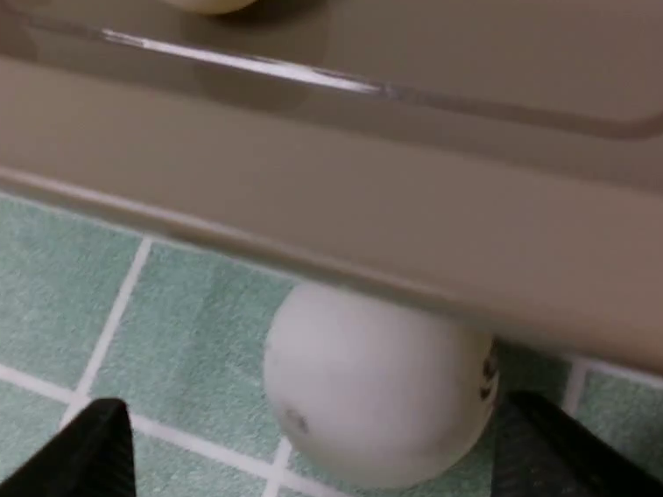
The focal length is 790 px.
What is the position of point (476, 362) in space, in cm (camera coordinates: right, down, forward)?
(2.3, 1.8, 12.6)

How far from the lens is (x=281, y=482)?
15.5 cm

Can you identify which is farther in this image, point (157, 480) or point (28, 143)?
point (157, 480)

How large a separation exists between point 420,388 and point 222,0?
10.2cm

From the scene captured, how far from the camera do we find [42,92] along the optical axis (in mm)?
86

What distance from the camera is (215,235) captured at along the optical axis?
0.249 feet

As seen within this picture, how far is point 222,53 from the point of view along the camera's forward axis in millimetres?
190

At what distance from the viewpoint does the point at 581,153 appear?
6.49 inches

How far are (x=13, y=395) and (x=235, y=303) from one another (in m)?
0.054

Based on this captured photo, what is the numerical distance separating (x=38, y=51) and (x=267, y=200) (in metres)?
0.150

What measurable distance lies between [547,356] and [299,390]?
0.054 meters

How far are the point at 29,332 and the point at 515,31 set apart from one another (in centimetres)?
12.7

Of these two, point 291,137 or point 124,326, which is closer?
point 291,137

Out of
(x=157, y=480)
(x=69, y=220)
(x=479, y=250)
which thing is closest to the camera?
(x=479, y=250)

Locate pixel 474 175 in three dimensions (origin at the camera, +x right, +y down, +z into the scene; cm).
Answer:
(1.3, -0.7, 7.3)

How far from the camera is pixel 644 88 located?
0.548 feet

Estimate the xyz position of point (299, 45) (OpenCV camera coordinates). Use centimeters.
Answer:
(-0.7, -4.8, 18.6)

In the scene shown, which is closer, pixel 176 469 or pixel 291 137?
pixel 291 137

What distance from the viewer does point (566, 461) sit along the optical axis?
94 mm

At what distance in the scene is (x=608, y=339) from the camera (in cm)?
6.6

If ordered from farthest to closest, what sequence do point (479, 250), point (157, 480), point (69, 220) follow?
point (69, 220), point (157, 480), point (479, 250)

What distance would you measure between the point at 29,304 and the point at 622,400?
12.7 centimetres

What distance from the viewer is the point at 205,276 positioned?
0.173m
